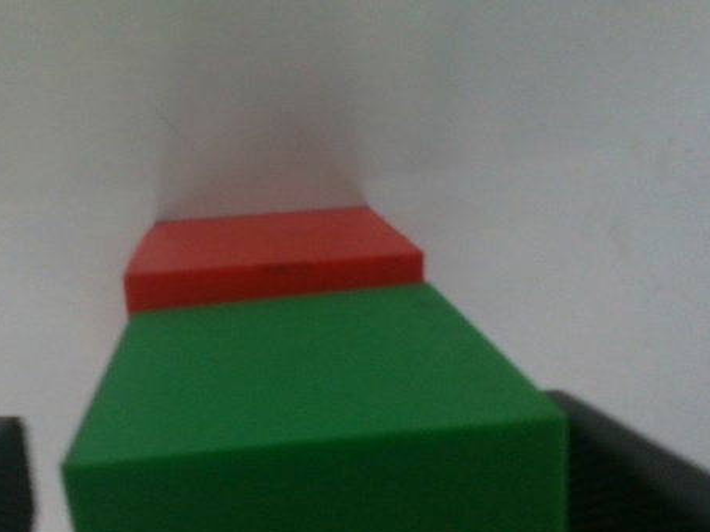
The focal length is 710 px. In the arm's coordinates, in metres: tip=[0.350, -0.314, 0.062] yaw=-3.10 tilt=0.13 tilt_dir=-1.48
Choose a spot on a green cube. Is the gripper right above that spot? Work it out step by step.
Green cube: at (315, 417)
Spot straight below the gripper: (266, 350)
Gap right in the image ≈ 0.005 m
Gap up in the image ≈ 0.021 m, after correcting for the viewing angle (in raw pixels, the point is below the landing spot)
Image right, in the arm's axes = (cos(yaw), sin(yaw)) = (cos(-3.10), sin(-3.10)) = (-0.999, -0.042)
Image up, in the arm's axes = (-sin(yaw), cos(yaw)) = (0.042, -0.999)
Move = gap right · image right + gap up · image up = 0.005 · (-0.999, -0.042) + 0.021 · (0.042, -0.999) = (-0.004, -0.021) m
Goal = tip + move = (0.350, -0.314) + (-0.004, -0.021) = (0.346, -0.335) m
Distance to move = √((-0.004)² + (-0.021)²) = 0.021 m
Lined up (within 0.02 m)? 0.021 ≥ 0.02, so no
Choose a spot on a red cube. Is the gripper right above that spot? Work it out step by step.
Red cube: at (273, 258)
Spot straight below the gripper: (266, 350)
Gap right in the image ≈ 0.002 m
Gap up in the image ≈ 0.030 m
Image right, in the arm's axes = (cos(yaw), sin(yaw)) = (cos(-3.10), sin(-3.10)) = (-0.999, -0.042)
Image up, in the arm's axes = (-sin(yaw), cos(yaw)) = (0.042, -0.999)
Move = gap right · image right + gap up · image up = 0.002 · (-0.999, -0.042) + 0.030 · (0.042, -0.999) = (-0.001, -0.030) m
Goal = tip + move = (0.350, -0.314) + (-0.001, -0.030) = (0.349, -0.344) m
Distance to move = √((-0.001)² + (-0.030)²) = 0.030 m
Lined up (within 0.02 m)? 0.030 ≥ 0.02, so no
